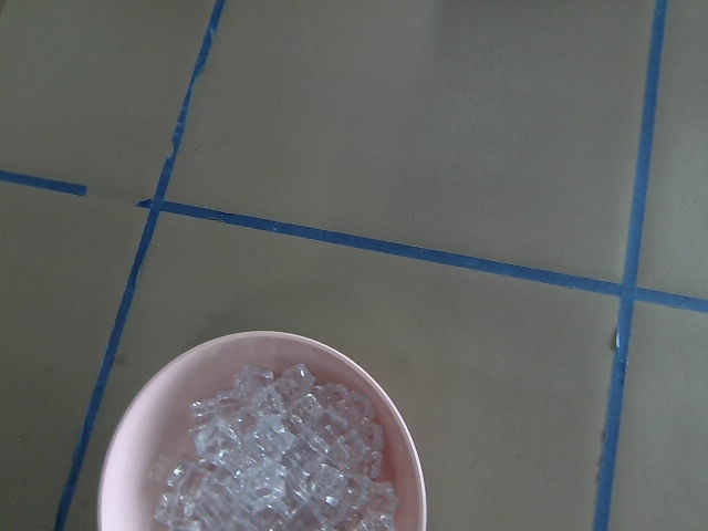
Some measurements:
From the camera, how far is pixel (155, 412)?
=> Maybe 348 millimetres.
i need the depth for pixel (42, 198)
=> 480 millimetres, roughly.
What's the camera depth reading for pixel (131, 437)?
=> 335 millimetres, roughly.
